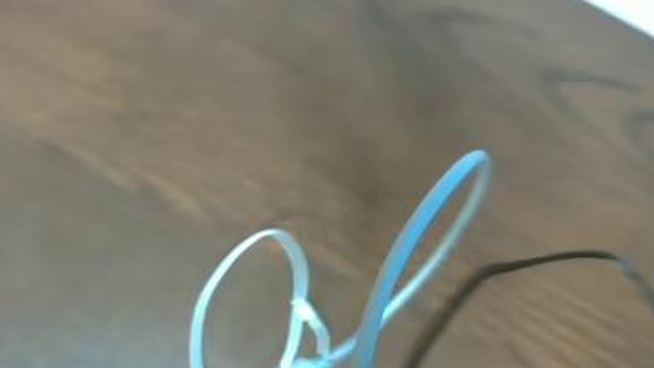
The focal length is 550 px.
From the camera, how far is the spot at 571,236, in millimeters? 448 millimeters
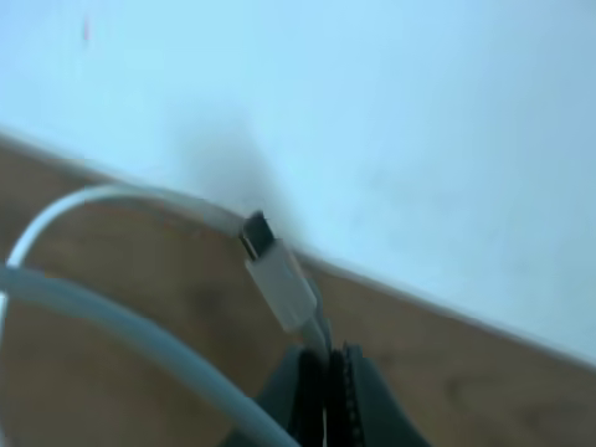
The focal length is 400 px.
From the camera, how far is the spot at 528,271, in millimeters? 429 millimeters
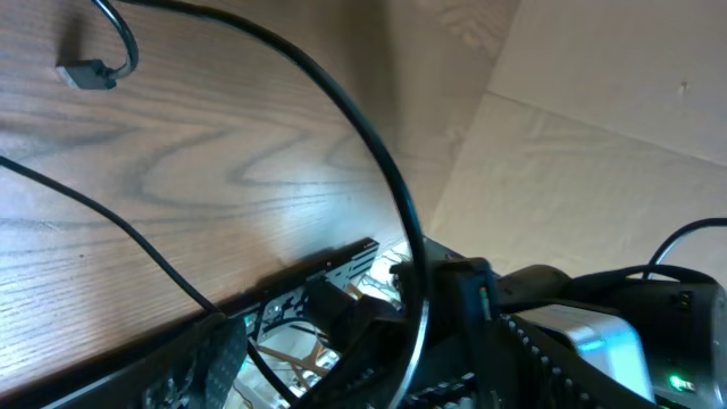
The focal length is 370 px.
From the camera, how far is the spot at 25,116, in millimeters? 200 millimeters
